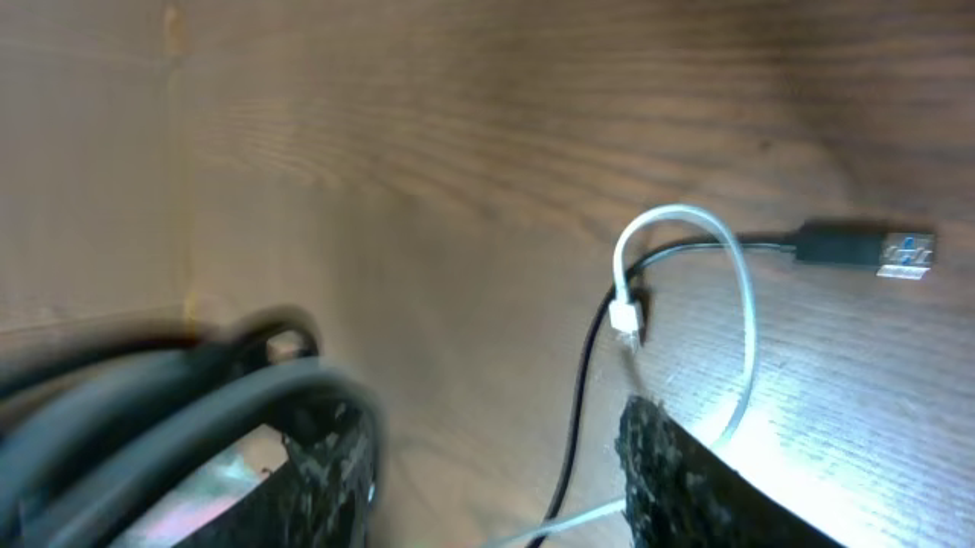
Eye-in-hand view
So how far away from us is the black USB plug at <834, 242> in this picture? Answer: 18.5 centimeters.
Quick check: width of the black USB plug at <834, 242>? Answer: 1.6 centimeters.
